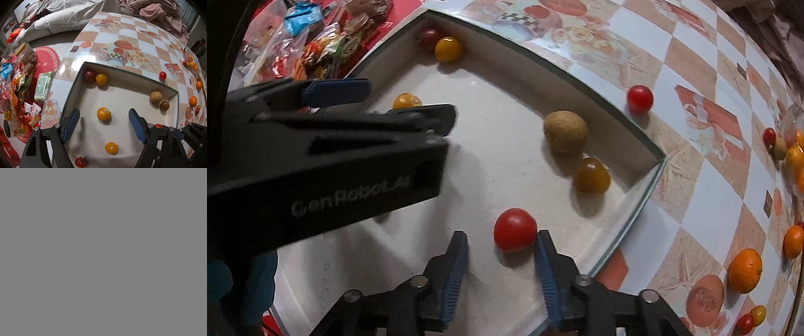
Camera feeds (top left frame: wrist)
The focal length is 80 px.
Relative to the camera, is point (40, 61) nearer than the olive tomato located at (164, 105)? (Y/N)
N
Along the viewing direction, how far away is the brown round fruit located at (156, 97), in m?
0.125 metres
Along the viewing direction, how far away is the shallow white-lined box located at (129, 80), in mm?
144 millimetres
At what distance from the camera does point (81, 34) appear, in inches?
8.2 inches
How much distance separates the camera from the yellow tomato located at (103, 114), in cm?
11.5 centimetres
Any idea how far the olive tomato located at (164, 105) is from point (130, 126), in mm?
83 millimetres
